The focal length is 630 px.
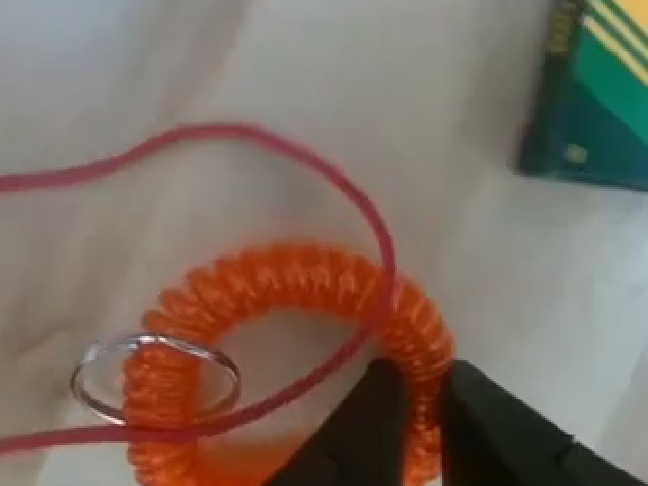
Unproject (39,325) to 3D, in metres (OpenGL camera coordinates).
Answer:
(-0.041, -0.012, -0.093)

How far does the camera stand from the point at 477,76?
0.301ft

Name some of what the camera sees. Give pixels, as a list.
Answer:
- ribbed orange coil band (267, 381)

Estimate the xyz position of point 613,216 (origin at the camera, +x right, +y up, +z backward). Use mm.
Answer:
(48, 4, -101)

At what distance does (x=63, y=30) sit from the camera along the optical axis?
8.4 centimetres

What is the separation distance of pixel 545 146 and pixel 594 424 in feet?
0.184

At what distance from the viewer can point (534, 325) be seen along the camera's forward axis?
0.342 feet

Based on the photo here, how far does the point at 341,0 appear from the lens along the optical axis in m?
0.087

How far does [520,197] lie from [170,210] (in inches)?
2.08

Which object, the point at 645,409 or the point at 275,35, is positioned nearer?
the point at 275,35

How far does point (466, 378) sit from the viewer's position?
94 mm

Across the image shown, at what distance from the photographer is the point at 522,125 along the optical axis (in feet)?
0.310

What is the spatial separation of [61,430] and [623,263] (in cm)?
9.5

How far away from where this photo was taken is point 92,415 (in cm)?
9.7

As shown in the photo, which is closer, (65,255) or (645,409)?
(65,255)

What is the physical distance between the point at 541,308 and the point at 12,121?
8.4cm

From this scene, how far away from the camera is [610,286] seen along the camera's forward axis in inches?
4.10
